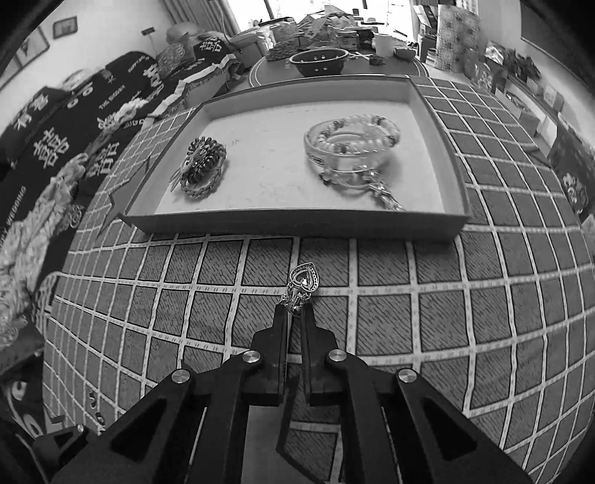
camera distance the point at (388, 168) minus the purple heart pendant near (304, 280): 30mm
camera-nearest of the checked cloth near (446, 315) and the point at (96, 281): the checked cloth near (446, 315)
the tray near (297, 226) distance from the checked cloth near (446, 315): 114mm
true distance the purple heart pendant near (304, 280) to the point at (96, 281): 267mm
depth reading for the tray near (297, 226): 151mm
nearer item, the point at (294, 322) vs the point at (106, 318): the point at (294, 322)
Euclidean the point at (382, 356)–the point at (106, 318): 260mm
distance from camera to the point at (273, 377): 74mm
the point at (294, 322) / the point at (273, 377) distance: 66mm
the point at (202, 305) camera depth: 158mm
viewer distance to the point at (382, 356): 115mm
